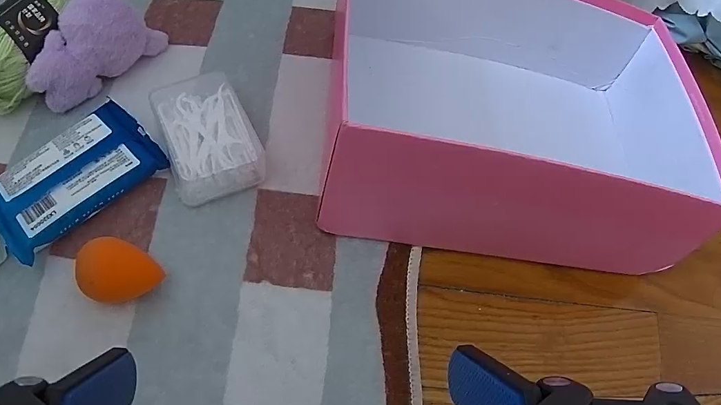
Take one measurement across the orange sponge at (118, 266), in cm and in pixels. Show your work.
True size ≈ 3.9 cm
Opposite edges: (97, 300), (133, 245)
Apparent size = sqrt((133 - 97)^2 + (300 - 245)^2) = 66 px
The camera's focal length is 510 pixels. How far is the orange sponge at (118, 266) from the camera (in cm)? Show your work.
Depth = focal length * true size / apparent size = 510 * 3.9 / 66 = 30.1 cm
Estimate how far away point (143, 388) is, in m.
0.28
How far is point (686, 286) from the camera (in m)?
0.34
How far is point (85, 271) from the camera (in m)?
0.28
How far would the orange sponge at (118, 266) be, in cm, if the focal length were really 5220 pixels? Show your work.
Depth = focal length * true size / apparent size = 5220 * 3.9 / 66 = 308.5 cm
